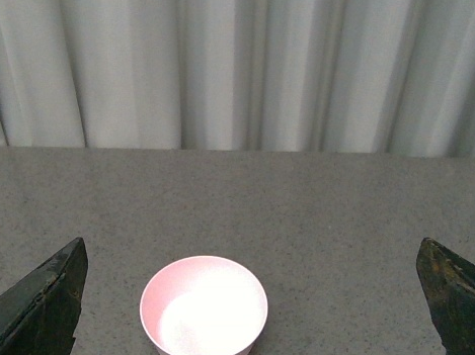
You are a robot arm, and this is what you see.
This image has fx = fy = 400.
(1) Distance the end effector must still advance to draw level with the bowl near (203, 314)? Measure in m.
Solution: 0.208 m
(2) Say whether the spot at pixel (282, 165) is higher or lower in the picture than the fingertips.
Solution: higher
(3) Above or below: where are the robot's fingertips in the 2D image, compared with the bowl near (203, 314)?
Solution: above
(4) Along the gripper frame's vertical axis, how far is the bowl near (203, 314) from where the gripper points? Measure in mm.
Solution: down: 285 mm
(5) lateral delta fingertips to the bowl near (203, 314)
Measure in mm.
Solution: left: 17 mm
